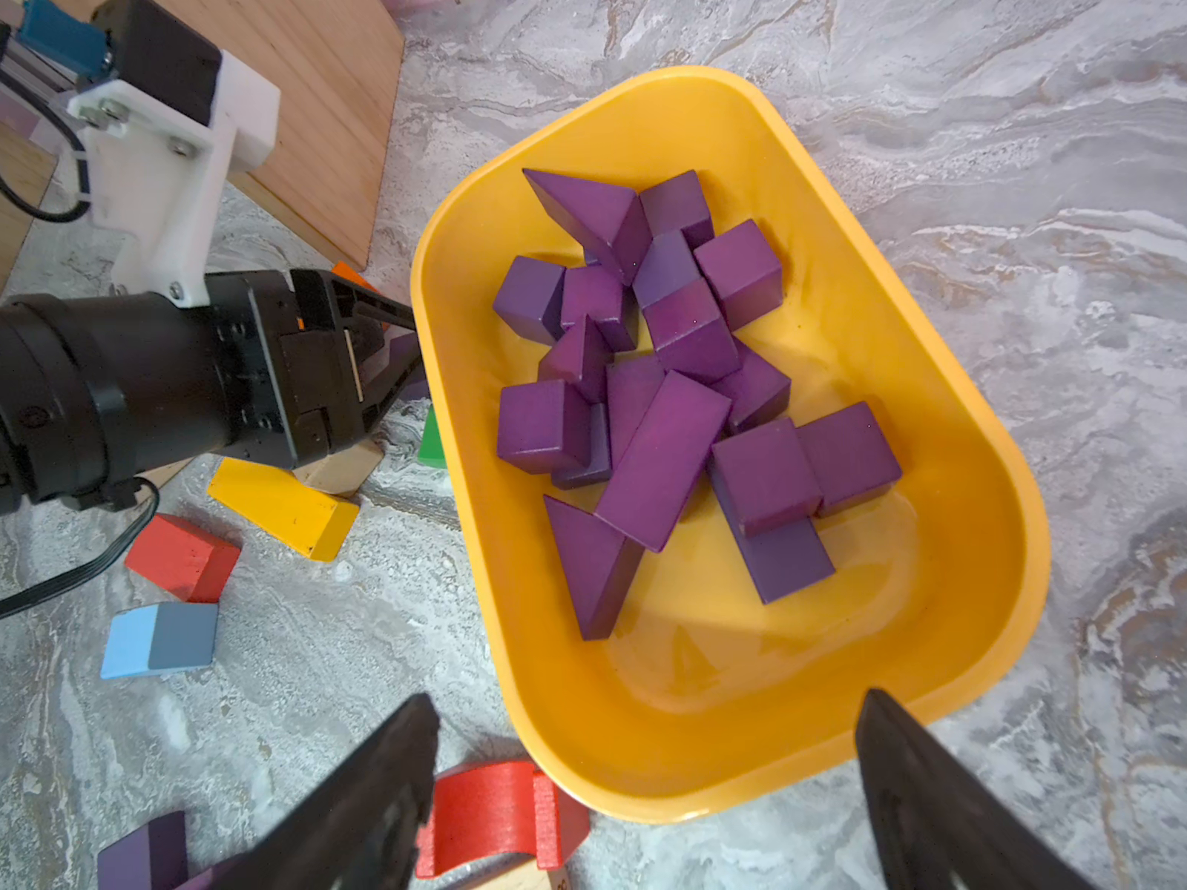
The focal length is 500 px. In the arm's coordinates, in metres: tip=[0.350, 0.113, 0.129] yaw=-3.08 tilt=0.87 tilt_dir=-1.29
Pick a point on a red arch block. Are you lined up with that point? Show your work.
Red arch block: at (501, 808)
Going straight down, the gripper lands at: (711, 684)
Gap right in the image ≈ -0.083 m
Gap up in the image ≈ -0.042 m
Image right, in the arm's axes = (cos(yaw), sin(yaw)) = (cos(-3.08), sin(-3.08)) = (-0.998, -0.062)
Image up, in the arm's axes = (-sin(yaw), cos(yaw)) = (0.062, -0.998)
Move = gap right × image right + gap up × image up = -0.083 × (-0.998, -0.062) + (-0.042) × (0.062, -0.998) = (0.080, 0.047) m
Target = tip + move = (0.350, 0.113) + (0.080, 0.047) = (0.430, 0.160) m
Length of the move = √(0.080² + 0.047²) = 0.093 m
Lined up (within 0.02 m)? 0.093 ≥ 0.02, so no
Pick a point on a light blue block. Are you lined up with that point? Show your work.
Light blue block: at (160, 638)
Going straight down, the gripper lands at: (711, 684)
Gap right in the image ≈ -0.265 m
Gap up in the image ≈ 0.014 m
Image right, in the arm's axes = (cos(yaw), sin(yaw)) = (cos(-3.08), sin(-3.08)) = (-0.998, -0.062)
Image up, in the arm's axes = (-sin(yaw), cos(yaw)) = (0.062, -0.998)
Move = gap right × image right + gap up × image up = -0.265 × (-0.998, -0.062) + 0.014 × (0.062, -0.998) = (0.265, 0.002) m
Target = tip + move = (0.350, 0.113) + (0.265, 0.002) = (0.615, 0.115) m
Length of the move = √(0.265² + 0.002²) = 0.265 m
Lined up (within 0.02 m)? 0.265 ≥ 0.02, so no
